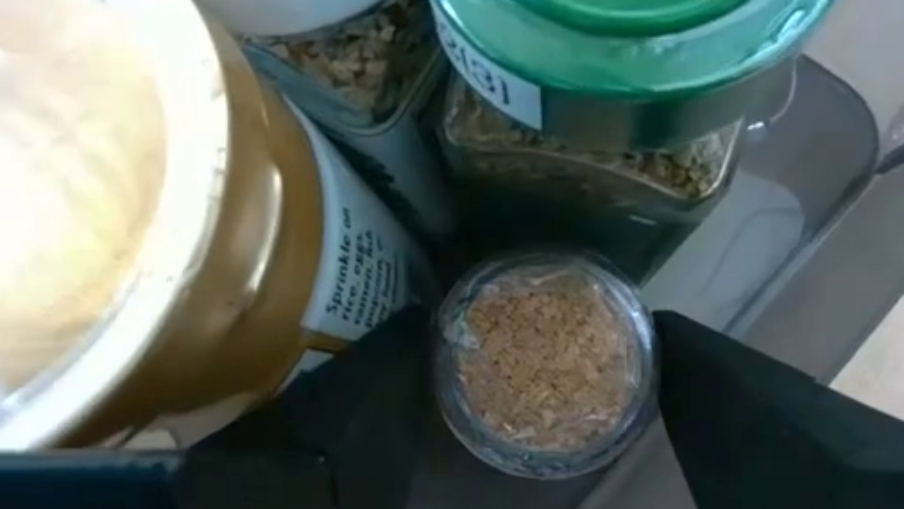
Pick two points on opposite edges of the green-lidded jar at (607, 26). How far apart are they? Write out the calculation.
True span ≈ 3.7 cm
Edge pixels: (437, 26), (815, 26)
Apparent span = 815 − 437 = 378 px
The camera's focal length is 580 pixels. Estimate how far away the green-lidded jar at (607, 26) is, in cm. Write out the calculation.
Distance = focal length × true span ÷ apparent span = 580 × 3.7 ÷ 378 = 5.7 cm
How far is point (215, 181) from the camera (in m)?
0.051
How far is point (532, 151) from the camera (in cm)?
8.4
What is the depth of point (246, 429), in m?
0.062
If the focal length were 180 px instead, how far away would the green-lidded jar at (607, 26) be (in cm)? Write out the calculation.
Distance = focal length × true span ÷ apparent span = 180 × 3.7 ÷ 378 = 1.8 cm
